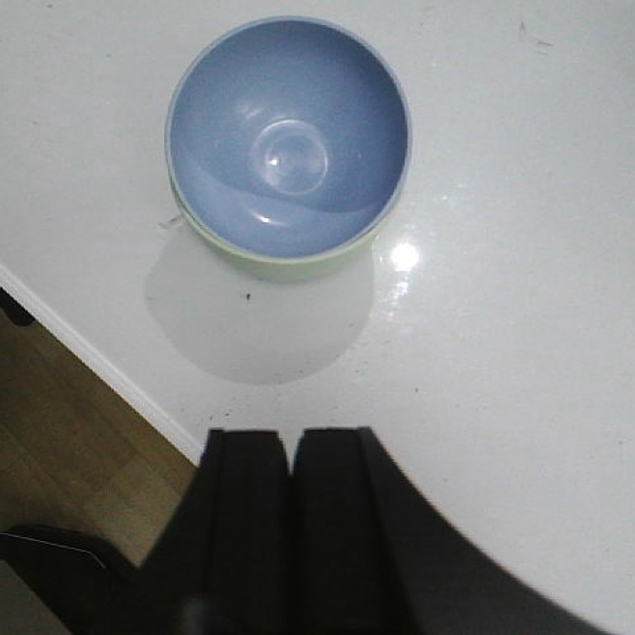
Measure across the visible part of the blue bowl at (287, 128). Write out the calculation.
Real size ≈ 13.1 cm
Opposite edges: (166, 140), (408, 140)
Apparent size = 408 − 166 = 242 px
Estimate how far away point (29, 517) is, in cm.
102.6
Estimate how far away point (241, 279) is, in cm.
39.9
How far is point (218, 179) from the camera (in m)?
0.388
